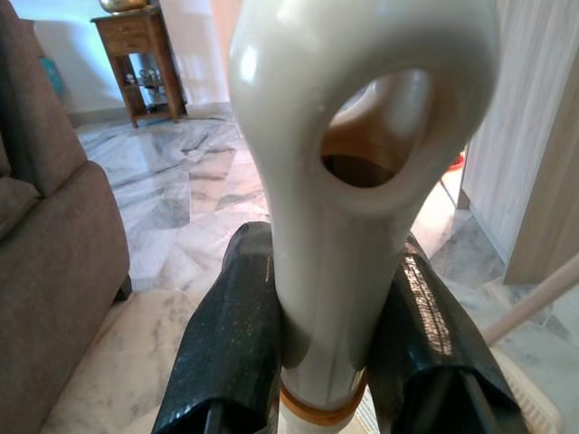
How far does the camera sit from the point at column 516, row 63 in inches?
35.5 inches
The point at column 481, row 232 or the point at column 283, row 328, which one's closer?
The point at column 283, row 328
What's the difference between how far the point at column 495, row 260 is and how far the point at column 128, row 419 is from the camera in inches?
10.7 inches
